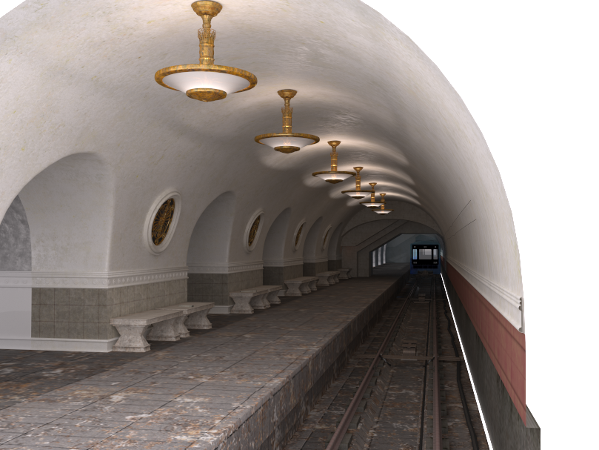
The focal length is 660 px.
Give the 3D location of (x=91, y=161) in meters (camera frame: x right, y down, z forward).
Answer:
(-2.89, -0.87, 9.20)

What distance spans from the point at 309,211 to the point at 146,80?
611 inches

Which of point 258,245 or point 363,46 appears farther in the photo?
point 258,245

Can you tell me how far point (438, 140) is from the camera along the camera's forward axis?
26.5 feet

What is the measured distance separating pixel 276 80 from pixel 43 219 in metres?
4.22

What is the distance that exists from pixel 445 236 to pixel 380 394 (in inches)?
662

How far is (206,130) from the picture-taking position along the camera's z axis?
11.0 meters

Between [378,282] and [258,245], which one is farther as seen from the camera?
[378,282]

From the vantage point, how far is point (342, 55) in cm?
745

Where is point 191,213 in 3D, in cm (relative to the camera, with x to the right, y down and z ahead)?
(-214, -22, 1307)

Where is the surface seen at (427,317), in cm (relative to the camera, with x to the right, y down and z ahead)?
(505, 365, 2573)

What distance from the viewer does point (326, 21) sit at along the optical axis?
6314 millimetres

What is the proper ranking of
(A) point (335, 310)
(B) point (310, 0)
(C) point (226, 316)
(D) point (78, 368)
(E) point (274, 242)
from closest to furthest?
(B) point (310, 0) → (D) point (78, 368) → (C) point (226, 316) → (A) point (335, 310) → (E) point (274, 242)

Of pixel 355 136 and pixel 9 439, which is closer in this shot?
pixel 9 439

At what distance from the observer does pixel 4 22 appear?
5.79 meters

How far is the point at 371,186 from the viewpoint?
84.1 ft

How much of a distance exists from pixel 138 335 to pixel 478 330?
5.17 m

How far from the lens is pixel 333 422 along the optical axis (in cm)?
980

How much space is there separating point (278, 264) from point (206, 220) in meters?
6.36

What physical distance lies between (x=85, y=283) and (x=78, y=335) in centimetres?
81

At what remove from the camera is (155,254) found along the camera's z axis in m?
11.7

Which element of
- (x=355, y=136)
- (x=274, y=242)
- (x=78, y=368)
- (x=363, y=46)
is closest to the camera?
(x=363, y=46)

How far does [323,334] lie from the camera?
39.6ft
